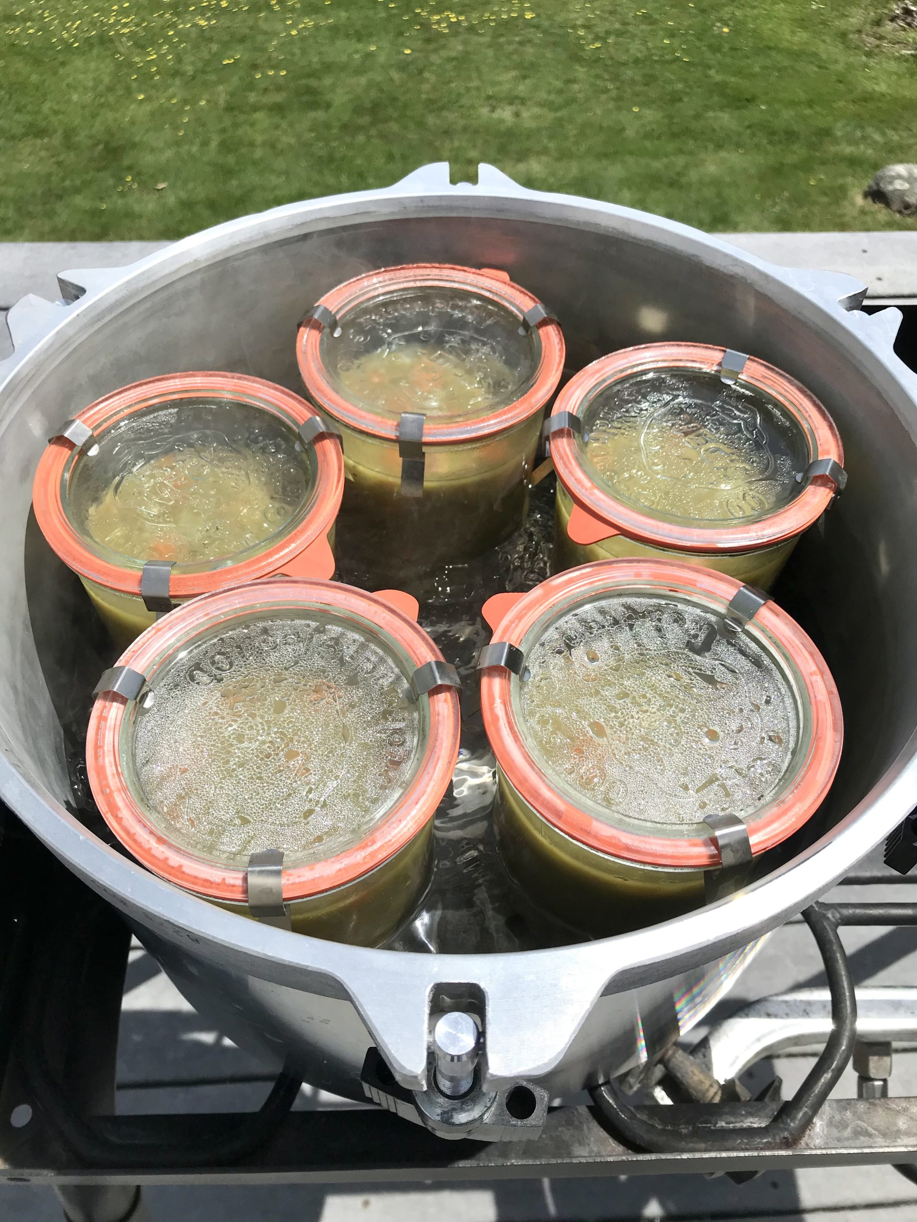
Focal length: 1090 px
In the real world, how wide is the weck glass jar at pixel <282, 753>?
0.111 meters
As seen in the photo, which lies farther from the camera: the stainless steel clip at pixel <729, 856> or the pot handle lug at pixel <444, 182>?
the pot handle lug
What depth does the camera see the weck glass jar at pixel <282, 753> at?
0.339 meters
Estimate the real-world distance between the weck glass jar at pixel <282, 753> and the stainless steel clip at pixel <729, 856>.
0.138 meters
